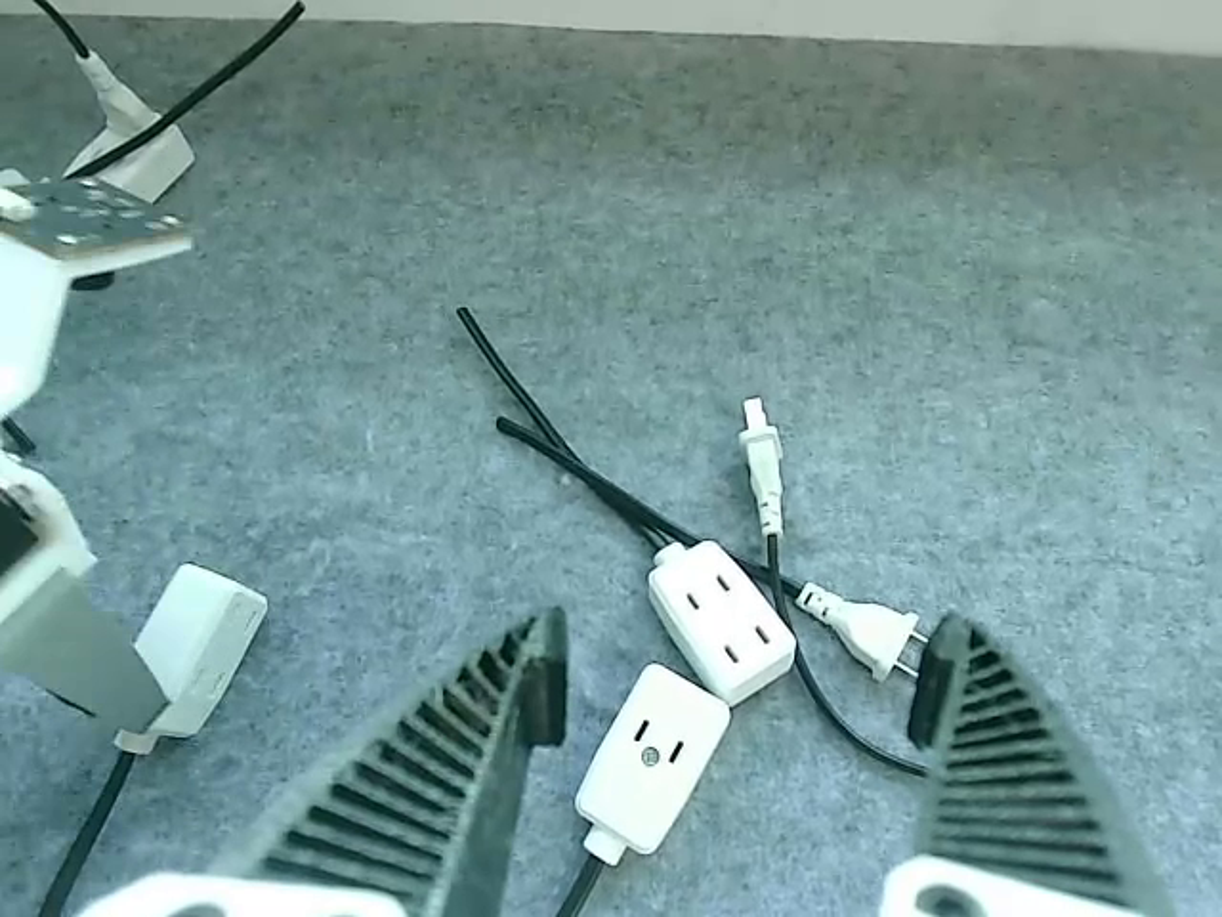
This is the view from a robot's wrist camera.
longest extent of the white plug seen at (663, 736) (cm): 5.4
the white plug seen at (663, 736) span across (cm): 2.9
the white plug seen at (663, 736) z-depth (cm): 24.7
